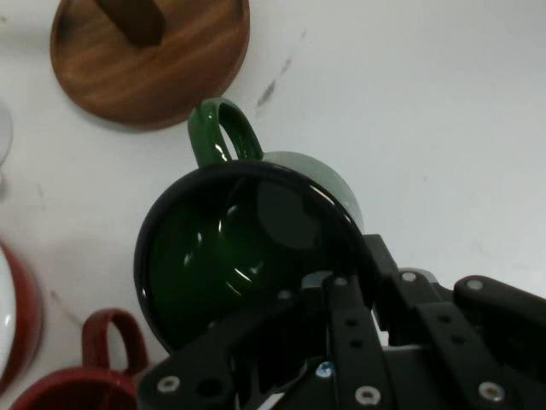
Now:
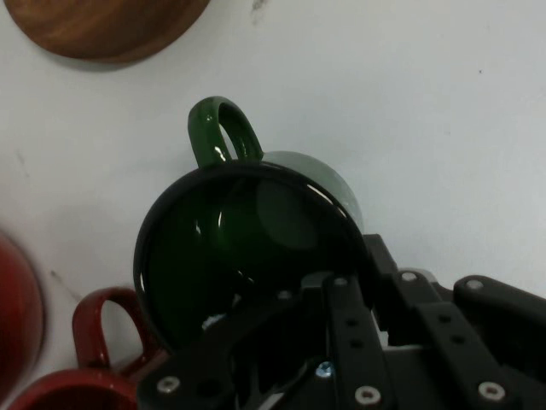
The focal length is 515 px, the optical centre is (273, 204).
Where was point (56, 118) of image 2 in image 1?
[79, 163]
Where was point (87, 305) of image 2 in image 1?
[96, 319]
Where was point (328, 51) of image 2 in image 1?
[309, 144]
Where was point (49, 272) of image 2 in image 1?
[49, 291]
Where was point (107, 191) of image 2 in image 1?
[114, 229]
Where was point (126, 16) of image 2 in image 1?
[155, 94]
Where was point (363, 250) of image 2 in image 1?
on the gripper
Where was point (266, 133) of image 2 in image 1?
hidden
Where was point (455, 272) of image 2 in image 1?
hidden
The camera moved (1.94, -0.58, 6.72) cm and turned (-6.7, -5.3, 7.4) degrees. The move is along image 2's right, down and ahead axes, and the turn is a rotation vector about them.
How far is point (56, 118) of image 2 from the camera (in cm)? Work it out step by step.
Same point in image 1: (79, 163)
Lens distortion: small
Without the rotation = (79, 163) rotated by (6.7, 5.3, -7.4) degrees = (122, 126)
Shift in x = 122 - 56 = 66 px
Pixels from centre = 122 - 273 = -151 px
Depth = (focal length * move right - pixels from centre * move ahead) / shift = (515 * 1.94 - (-151) * 6.72) / 66 = (999.1 - (-1014.72)) / 66 = 2013.82 / 66 = 30.5 cm
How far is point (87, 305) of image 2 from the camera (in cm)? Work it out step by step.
Same point in image 1: (96, 319)
Lens distortion: small
Without the rotation = (96, 319) rotated by (6.7, 5.3, -7.4) degrees = (162, 273)
Shift in x = 162 - 87 = 75 px
Pixels from centre = 162 - 273 = -111 px
Depth = (focal length * move right - pixels from centre * move ahead) / shift = (515 * 1.94 - (-111) * 6.72) / 75 = (999.1 - (-745.92)) / 75 = 1745.02 / 75 = 23.3 cm
